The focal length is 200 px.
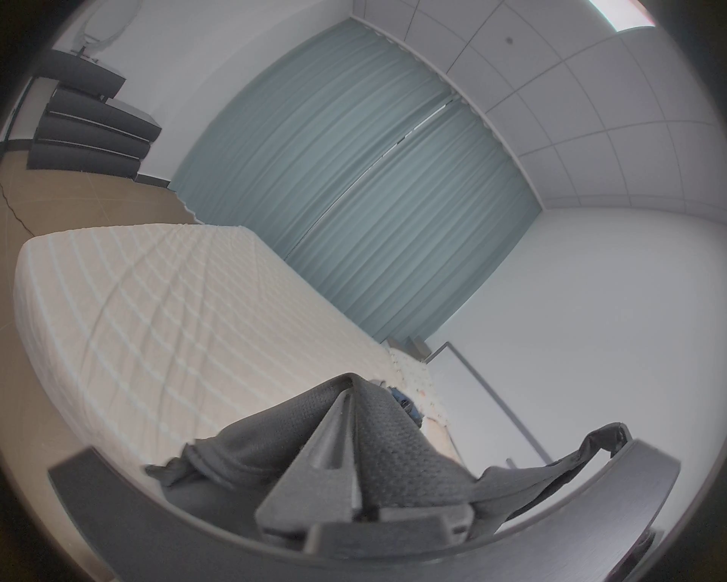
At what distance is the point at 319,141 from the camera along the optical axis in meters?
1.514

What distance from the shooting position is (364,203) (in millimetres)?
1706

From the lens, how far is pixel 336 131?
1.500 meters

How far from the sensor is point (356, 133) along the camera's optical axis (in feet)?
4.983

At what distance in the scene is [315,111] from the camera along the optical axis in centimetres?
142.3

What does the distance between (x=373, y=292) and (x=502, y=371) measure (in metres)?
1.313

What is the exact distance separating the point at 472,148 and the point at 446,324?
193.2cm

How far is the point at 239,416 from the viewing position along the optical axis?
1.206 ft

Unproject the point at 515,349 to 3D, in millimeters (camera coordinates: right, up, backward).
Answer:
(1142, -437, -1206)

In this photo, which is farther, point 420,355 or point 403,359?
point 420,355

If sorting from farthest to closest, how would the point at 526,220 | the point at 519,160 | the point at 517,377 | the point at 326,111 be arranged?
1. the point at 526,220
2. the point at 519,160
3. the point at 326,111
4. the point at 517,377

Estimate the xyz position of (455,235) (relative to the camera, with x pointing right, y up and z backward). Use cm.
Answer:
(95.3, 56.9, -185.1)

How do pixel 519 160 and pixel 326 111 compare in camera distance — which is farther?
pixel 519 160

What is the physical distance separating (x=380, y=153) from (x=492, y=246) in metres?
1.534

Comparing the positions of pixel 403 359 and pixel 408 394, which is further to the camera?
pixel 403 359

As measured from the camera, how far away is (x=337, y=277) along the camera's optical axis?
1873mm

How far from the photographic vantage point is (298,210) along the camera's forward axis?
167.2cm

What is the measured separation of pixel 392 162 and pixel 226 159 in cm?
161.9

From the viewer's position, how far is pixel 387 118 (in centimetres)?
149.3

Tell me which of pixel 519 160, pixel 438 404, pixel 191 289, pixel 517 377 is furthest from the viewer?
pixel 519 160

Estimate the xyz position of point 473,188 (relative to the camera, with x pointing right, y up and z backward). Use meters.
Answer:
(1.150, 1.066, -1.731)

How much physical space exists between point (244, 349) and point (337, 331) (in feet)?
2.425

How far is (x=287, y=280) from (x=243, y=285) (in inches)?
18.13
